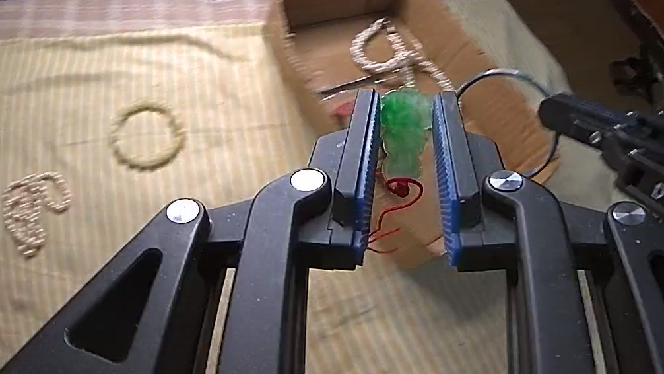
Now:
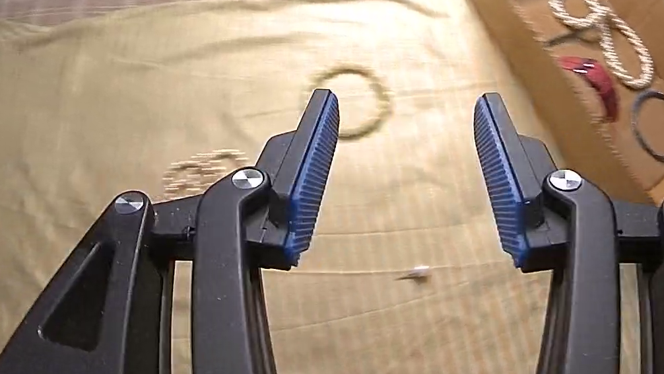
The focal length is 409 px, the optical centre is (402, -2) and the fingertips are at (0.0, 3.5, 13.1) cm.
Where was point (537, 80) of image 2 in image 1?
[321, 123]
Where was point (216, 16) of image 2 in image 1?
[48, 53]
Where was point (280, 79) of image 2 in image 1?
[94, 113]
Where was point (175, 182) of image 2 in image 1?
[10, 199]
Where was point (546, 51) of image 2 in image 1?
[318, 99]
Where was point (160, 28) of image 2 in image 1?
[4, 61]
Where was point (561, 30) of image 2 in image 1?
[359, 75]
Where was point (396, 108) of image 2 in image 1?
[188, 143]
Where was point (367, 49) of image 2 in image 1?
[168, 89]
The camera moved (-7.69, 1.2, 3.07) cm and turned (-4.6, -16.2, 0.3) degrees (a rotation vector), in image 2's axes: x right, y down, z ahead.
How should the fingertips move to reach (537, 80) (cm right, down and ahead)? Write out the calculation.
Match in image 1: (321, 123)
Lens distortion: too large to triangulate
Depth by eye ~ 28.8 cm
Right of the camera ~ 10.0 cm
Down from the camera ~ 6.1 cm
From the fingertips = (right, down, depth) - fingertips = (10.0, 6.1, 28.8) - (0.0, 3.5, 13.1) = (10.0, 2.6, 15.7) cm
Between the fingers? no
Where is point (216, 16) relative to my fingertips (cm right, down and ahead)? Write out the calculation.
Match in image 1: (48, 53)
Lens distortion: too large to triangulate
Depth by eye ~ 29.5 cm
Right of the camera ~ -14.6 cm
Down from the camera ~ 1.4 cm
From the fingertips = (right, down, depth) - fingertips = (-14.6, 1.4, 29.5) - (0.0, 3.5, 13.1) = (-14.6, -2.1, 16.4) cm
Between the fingers? no
